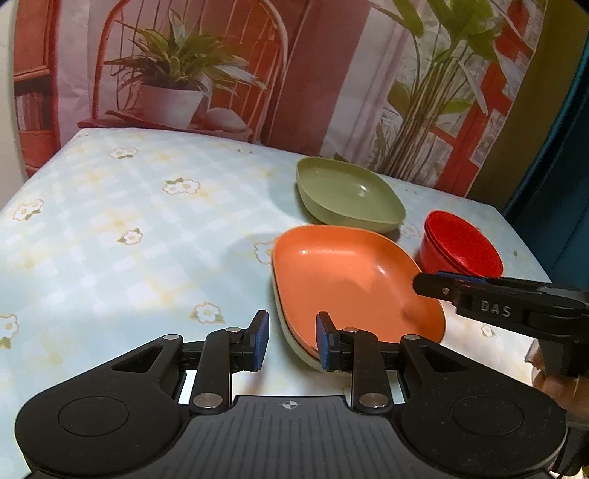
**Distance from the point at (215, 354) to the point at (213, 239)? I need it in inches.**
The distance is about 7.9 inches.

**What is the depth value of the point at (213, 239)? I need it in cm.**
Roughly 27.2 centimeters.

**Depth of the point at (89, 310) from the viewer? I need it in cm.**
17.6 centimeters, roughly.

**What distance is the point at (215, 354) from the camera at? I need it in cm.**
8.1 centimeters or so.

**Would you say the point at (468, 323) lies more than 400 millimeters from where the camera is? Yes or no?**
no

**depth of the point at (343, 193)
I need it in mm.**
399 millimeters from the camera.

